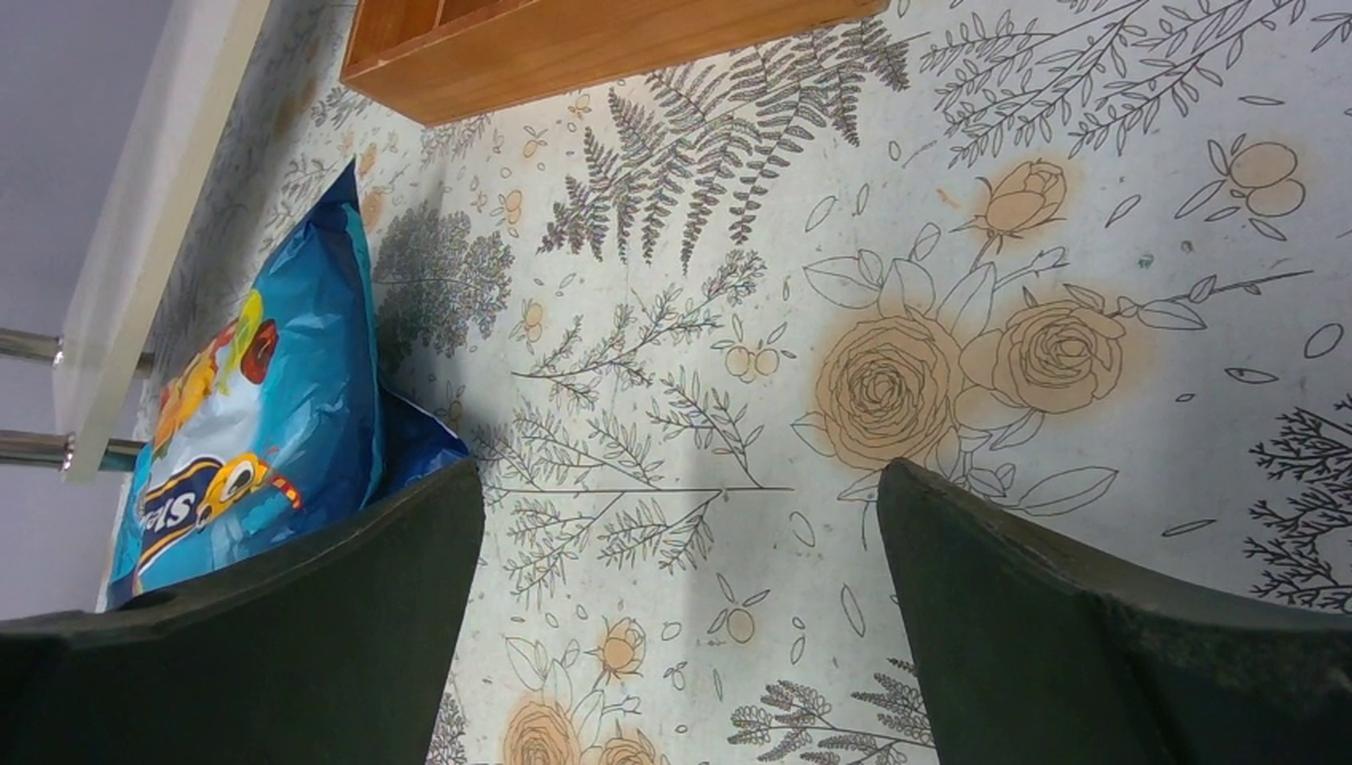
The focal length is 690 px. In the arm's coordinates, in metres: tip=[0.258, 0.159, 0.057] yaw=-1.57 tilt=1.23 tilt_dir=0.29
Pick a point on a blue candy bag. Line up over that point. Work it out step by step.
Blue candy bag: at (260, 462)
Where the gripper would land: (804, 493)
Offset right in the image ~ -0.198 m
Offset up in the image ~ 0.020 m
Image right, in the arm's axes = (cos(yaw), sin(yaw)) = (cos(-1.57), sin(-1.57)) = (0.001, -1.000)
Image up, in the arm's axes = (-sin(yaw), cos(yaw)) = (1.000, 0.001)
Move = offset right * image right + offset up * image up = -0.198 * (0.001, -1.000) + 0.020 * (1.000, 0.001) = (0.020, 0.198) m
New position = tip + move = (0.258, 0.159) + (0.020, 0.198) = (0.278, 0.357) m
Length of the move = sqrt(0.020**2 + 0.198**2) = 0.199 m
Lined up already (within 0.02 m)? 0.199 >= 0.02, so no
